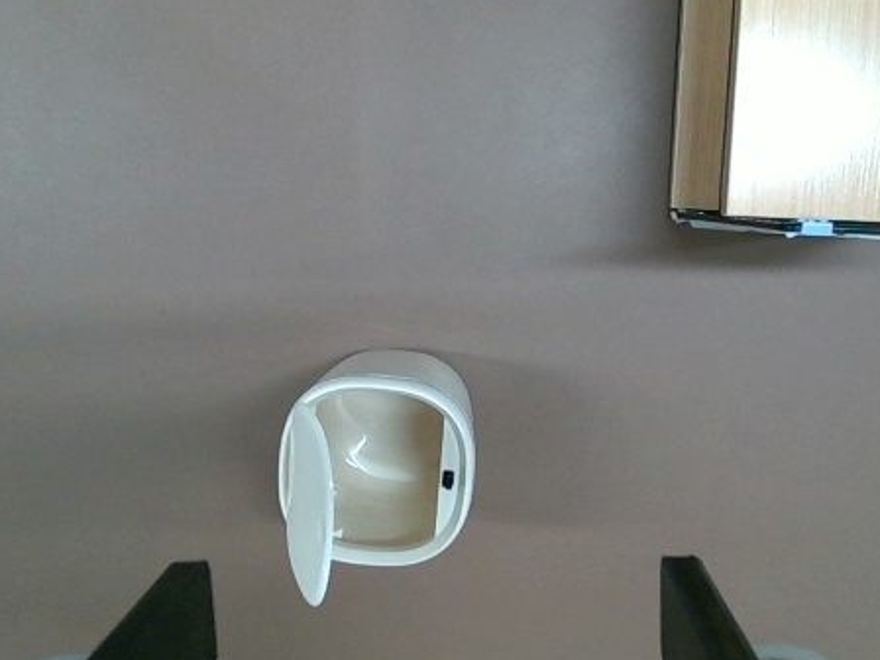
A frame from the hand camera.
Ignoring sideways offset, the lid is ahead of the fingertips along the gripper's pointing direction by 0.344 m.
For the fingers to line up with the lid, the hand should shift 0.116 m left.
